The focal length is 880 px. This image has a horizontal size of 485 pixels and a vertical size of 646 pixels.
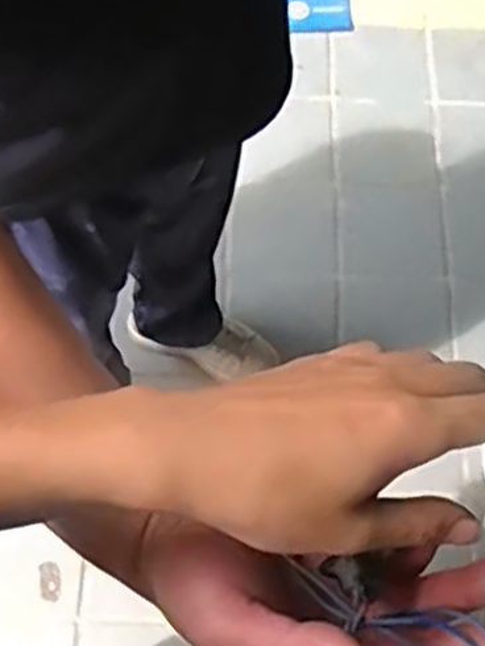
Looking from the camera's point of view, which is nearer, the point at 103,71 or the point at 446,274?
the point at 103,71

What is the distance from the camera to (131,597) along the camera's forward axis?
1359 millimetres

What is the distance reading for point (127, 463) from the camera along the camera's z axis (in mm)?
292

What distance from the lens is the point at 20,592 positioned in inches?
54.15

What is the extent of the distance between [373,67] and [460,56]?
177 millimetres

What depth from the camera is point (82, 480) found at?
293mm

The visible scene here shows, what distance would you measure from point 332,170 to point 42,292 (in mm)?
1300

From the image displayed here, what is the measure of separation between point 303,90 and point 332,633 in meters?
1.562

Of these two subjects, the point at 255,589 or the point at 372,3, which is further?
the point at 372,3

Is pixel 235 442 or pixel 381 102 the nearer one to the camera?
pixel 235 442

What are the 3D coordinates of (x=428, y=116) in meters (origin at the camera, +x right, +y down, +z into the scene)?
(0.367, -0.405, 1.723)

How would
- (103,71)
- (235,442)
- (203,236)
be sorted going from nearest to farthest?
(235,442) < (103,71) < (203,236)

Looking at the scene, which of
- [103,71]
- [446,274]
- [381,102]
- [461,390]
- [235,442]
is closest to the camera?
[235,442]

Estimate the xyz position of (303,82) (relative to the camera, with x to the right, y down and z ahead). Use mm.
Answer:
(124, -483, 1770)

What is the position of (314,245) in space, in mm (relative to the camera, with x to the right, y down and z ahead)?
(134, -142, 1627)

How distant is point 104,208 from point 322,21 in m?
1.209

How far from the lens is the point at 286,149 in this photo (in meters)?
1.782

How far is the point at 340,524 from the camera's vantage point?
0.305m

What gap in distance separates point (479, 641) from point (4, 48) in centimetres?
43.4

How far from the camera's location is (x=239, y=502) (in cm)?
29.3

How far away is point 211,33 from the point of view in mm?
608

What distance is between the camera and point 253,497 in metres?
0.293

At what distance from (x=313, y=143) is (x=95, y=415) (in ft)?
5.052
